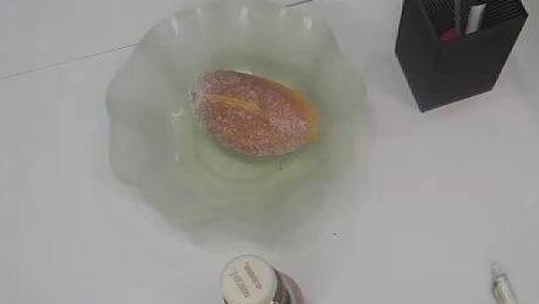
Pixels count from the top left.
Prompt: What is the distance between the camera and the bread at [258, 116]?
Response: 49.8 cm

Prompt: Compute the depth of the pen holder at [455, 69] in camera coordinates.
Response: 50.4 cm

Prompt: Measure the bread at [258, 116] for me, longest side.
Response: 11.0 cm

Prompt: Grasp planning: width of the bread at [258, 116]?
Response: 6.3 cm

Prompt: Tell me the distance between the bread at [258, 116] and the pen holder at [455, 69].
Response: 16.8 cm

